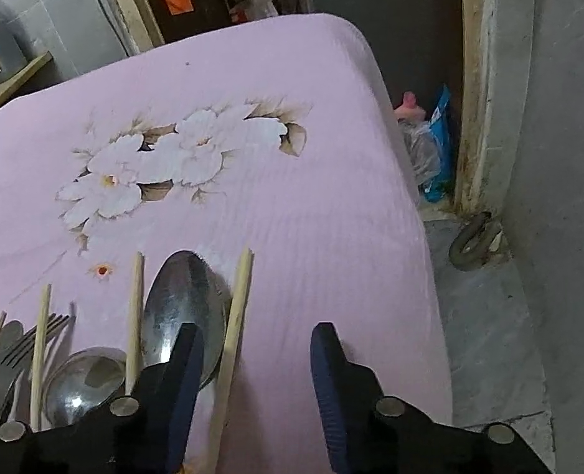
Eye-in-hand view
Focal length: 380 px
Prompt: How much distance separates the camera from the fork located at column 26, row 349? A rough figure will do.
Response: 15 cm

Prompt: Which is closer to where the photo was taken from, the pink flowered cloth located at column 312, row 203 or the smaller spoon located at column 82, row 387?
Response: the smaller spoon

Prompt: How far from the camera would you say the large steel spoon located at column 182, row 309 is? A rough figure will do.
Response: 14 cm

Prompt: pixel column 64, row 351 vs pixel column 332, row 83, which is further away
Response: pixel column 332, row 83

